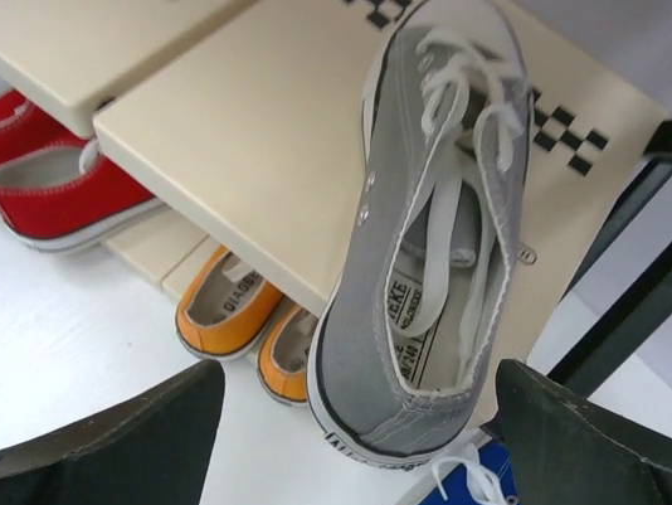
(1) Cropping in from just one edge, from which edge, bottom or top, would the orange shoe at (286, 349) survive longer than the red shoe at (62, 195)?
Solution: top
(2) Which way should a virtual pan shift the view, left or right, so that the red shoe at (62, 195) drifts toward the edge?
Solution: right
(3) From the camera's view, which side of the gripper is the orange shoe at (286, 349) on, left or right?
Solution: left
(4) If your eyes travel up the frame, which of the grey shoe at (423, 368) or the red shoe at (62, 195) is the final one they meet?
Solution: the red shoe
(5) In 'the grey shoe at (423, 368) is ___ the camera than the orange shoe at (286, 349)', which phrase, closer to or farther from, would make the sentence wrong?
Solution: farther from
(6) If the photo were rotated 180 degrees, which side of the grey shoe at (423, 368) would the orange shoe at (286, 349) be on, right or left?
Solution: right
